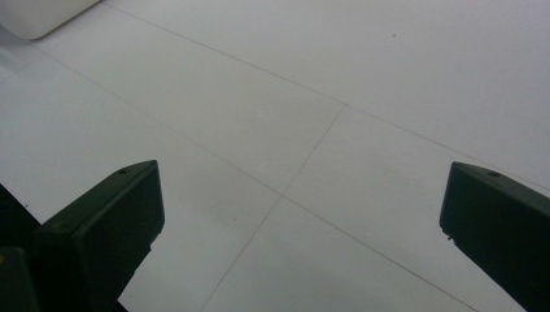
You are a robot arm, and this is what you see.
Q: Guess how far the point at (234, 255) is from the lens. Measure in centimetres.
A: 17.6
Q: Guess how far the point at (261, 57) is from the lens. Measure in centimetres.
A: 26.5
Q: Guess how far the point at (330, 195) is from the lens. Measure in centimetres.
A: 19.0
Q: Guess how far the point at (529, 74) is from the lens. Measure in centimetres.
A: 22.4
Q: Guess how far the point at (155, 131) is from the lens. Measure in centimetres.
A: 23.2
